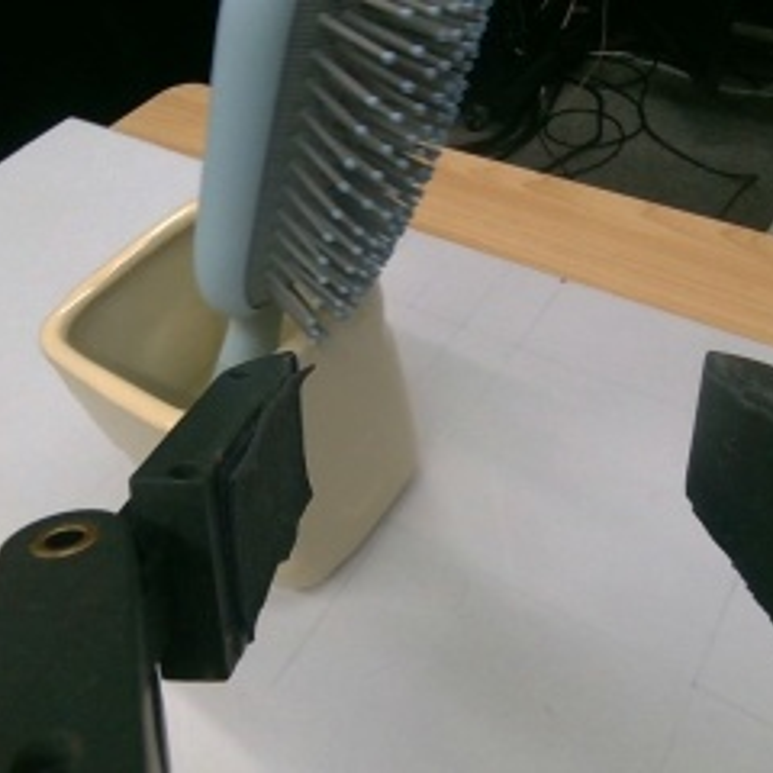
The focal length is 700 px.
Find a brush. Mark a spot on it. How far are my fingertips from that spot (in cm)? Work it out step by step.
Where the fingertips would meet: at (498, 440), depth: about 11.2 cm
Brush: at (336, 72), depth: about 12.9 cm
Forward = object depth - fingertip depth = 12.9 - 11.2 = 1.7 cm
Right of the fingertips: about -2.9 cm
Down from the fingertips: about -6.7 cm
Distance = sqrt(forward^2 + right^2 + down^2) = sqrt(1.7^2 + (-2.9)^2 + (-6.7)^2) = 7.5 cm
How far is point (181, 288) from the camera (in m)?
0.239
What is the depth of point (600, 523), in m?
0.259
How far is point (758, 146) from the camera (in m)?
1.465
